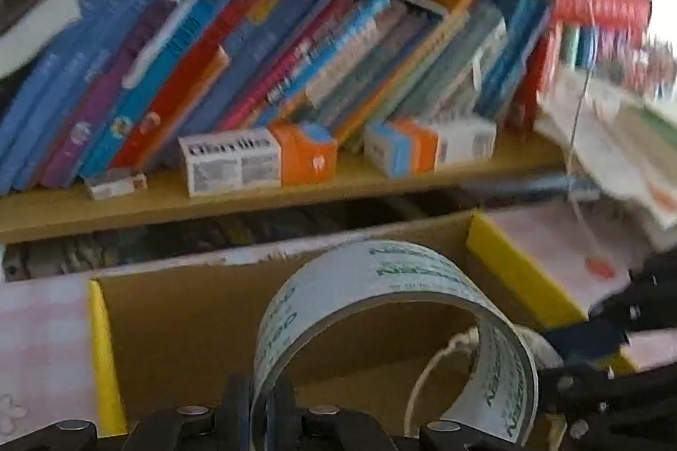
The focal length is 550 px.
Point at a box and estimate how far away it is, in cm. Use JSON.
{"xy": [227, 161], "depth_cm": 49.8}
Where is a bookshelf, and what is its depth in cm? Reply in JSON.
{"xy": [40, 214], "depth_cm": 48.8}
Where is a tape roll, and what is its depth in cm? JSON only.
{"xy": [355, 277], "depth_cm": 12.7}
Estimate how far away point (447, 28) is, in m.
0.53
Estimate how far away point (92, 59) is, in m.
0.47
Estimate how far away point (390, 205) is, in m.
0.71
